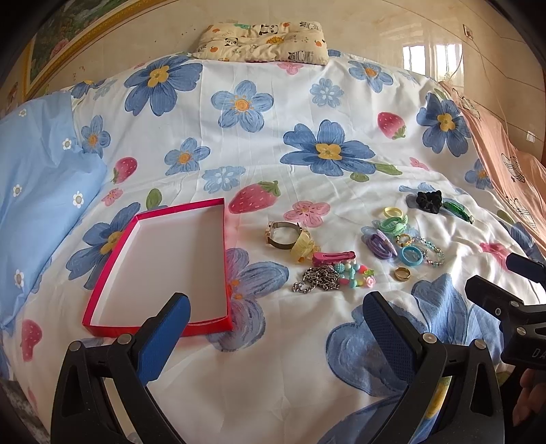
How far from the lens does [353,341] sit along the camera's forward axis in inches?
6.56

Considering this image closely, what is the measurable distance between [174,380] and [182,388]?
12 millimetres

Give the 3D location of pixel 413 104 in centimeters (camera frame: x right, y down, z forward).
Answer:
(50.3, -47.8, 54.3)

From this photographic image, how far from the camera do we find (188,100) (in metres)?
0.487

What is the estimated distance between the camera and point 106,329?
17.3 cm

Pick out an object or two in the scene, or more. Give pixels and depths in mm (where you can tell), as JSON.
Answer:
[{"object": "watch", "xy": [282, 234], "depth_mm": 340}, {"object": "panda-print pillow", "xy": [263, 41]}, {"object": "pink hair clip", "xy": [333, 257], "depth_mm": 275}, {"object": "silver chain", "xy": [316, 278]}, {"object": "pastel bead bracelet", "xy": [355, 275]}, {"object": "red box", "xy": [220, 239]}]

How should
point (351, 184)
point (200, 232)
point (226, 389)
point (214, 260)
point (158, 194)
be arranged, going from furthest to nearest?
point (158, 194) → point (351, 184) → point (200, 232) → point (214, 260) → point (226, 389)

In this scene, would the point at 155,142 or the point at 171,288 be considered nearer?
the point at 171,288

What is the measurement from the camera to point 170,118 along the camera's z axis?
1.660ft

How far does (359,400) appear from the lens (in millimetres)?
126

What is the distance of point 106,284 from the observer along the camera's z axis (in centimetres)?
24.8

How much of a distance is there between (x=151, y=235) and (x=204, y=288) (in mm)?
201

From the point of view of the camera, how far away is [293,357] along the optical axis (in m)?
0.163

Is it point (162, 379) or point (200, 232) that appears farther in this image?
point (200, 232)

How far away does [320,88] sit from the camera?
547 mm

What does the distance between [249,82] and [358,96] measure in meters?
0.357

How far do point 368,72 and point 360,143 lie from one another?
0.289 m

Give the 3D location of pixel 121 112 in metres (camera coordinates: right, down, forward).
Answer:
(-0.510, -0.398, 0.461)
